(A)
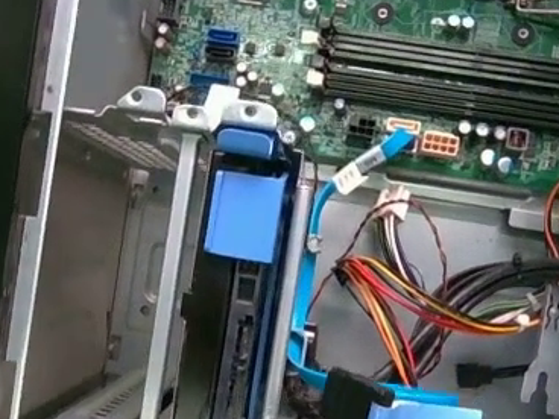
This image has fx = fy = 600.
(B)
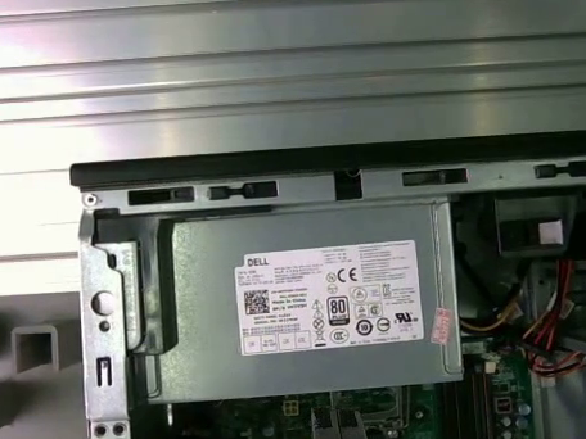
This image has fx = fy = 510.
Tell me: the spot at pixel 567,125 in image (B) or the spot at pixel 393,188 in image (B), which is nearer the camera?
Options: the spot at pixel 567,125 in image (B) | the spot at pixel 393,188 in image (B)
the spot at pixel 393,188 in image (B)
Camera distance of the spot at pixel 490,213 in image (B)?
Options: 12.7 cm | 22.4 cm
22.4 cm
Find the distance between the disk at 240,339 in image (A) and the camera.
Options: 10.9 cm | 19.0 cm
19.0 cm
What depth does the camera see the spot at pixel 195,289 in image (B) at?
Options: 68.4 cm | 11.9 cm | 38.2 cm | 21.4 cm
21.4 cm
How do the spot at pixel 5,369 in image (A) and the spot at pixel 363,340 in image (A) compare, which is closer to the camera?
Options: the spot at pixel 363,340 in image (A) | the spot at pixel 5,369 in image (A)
the spot at pixel 5,369 in image (A)
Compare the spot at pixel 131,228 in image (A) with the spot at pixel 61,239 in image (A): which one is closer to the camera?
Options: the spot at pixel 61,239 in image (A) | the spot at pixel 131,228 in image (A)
the spot at pixel 61,239 in image (A)
